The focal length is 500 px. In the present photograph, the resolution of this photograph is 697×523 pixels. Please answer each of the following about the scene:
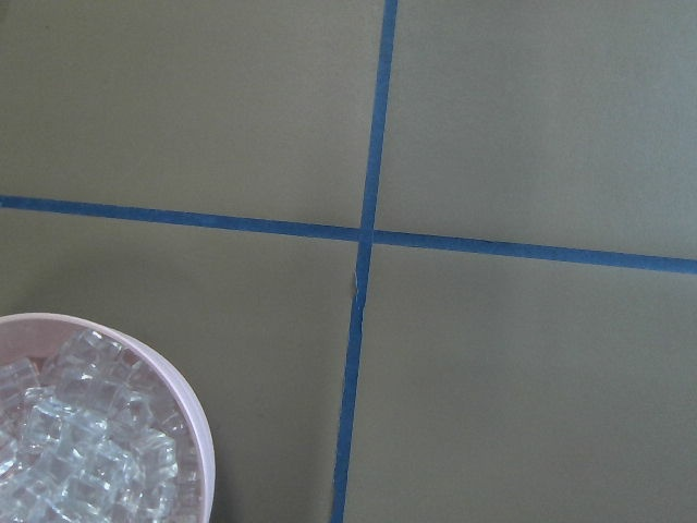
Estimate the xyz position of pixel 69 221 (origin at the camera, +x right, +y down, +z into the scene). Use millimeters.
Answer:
(-219, -30, 393)

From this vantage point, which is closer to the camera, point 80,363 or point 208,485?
point 208,485

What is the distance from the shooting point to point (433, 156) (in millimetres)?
380

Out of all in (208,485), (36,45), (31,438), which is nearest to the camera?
(208,485)

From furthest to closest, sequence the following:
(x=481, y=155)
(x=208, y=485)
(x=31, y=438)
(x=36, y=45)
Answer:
1. (x=36, y=45)
2. (x=481, y=155)
3. (x=31, y=438)
4. (x=208, y=485)

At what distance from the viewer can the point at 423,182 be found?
37.9cm

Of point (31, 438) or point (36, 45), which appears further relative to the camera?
point (36, 45)

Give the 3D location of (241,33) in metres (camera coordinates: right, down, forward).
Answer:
(-0.086, -0.180, 0.399)

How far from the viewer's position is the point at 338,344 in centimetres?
37.2

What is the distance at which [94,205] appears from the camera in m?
0.392

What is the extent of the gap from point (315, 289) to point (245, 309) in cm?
5.5

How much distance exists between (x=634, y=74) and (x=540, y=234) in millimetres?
142

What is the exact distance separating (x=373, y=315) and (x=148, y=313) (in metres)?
0.170

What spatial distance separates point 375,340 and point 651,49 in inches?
11.91

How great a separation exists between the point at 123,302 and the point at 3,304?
0.096 m

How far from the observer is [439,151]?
38.1 cm

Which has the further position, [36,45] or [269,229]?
[36,45]

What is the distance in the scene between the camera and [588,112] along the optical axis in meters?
0.377

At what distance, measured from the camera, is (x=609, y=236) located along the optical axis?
1.207 feet

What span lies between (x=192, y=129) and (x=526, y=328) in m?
0.295

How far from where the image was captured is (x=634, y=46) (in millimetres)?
380

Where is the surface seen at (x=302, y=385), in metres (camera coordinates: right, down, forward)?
(-0.035, 0.092, 0.370)

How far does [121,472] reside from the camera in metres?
0.310
